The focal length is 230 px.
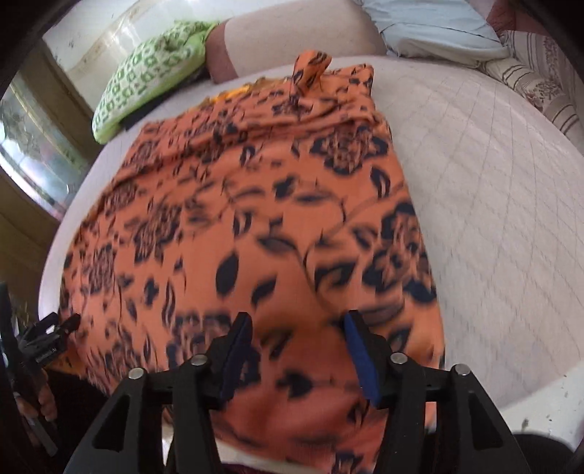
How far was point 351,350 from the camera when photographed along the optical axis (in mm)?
101

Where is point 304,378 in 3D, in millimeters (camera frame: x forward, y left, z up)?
(114, -5, -70)

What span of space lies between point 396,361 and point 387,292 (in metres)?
0.053

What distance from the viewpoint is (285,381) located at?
0.115m

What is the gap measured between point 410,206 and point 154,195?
27.9cm

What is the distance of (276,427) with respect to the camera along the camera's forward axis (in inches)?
4.08

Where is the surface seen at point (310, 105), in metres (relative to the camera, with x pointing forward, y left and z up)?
(0.219, -0.017, 0.175)

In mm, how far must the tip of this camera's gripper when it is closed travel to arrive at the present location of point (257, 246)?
57

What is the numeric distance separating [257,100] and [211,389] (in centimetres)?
35.7

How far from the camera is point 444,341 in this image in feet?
0.323

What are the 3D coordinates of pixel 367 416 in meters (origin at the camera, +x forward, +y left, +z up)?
(0.096, -0.039, -0.089)

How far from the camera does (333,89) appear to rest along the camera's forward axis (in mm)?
231

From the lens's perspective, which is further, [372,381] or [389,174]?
[389,174]

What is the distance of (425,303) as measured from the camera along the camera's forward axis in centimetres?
11.0

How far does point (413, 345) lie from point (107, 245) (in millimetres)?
345

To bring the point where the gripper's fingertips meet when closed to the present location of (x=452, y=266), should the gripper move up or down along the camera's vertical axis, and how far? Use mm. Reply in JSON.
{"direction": "up", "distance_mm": 29}

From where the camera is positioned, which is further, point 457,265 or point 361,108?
point 361,108

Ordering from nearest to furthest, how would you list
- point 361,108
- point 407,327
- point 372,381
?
point 372,381 < point 407,327 < point 361,108

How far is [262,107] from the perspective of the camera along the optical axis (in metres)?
0.258

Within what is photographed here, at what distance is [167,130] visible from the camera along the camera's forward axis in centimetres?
32.9

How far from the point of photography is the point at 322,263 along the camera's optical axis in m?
0.140

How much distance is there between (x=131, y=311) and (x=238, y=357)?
0.148 metres

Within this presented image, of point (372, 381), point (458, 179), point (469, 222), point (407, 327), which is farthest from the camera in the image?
point (458, 179)

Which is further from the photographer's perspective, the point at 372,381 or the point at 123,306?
the point at 123,306

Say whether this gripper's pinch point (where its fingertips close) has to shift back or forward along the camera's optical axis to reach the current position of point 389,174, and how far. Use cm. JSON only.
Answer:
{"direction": "forward", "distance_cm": 2.9}

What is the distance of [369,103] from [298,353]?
0.816 ft

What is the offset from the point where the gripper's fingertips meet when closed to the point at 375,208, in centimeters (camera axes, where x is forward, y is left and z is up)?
(2.0, -5.5, 6.9)
